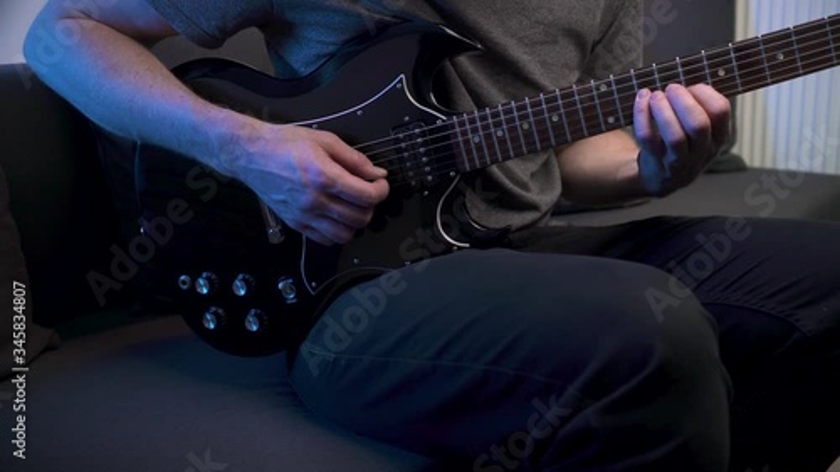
The direct distance between pixel (x=368, y=73) and the electric guitar @ (x=415, y=152) works out to nine centimetres.
In camera coordinates, the electric guitar has a depth of one hundred forty-four centimetres.
Pixel (x=829, y=266) has a depth from the camera of one hundred forty centimetres.
The distance separating pixel (x=829, y=266) and pixel (x=341, y=393) is roughly fifty centimetres.
Pixel (x=476, y=64) lies at roughly one hundred fifty-two centimetres from the camera.
